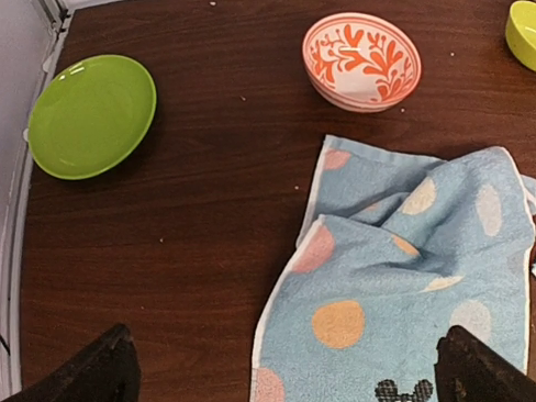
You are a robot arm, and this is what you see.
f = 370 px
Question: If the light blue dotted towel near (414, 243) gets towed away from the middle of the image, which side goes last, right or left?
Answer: left

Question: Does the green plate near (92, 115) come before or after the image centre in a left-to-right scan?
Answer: before

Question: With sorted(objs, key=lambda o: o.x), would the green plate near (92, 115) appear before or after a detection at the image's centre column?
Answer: before

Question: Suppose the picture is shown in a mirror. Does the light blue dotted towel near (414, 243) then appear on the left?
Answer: yes

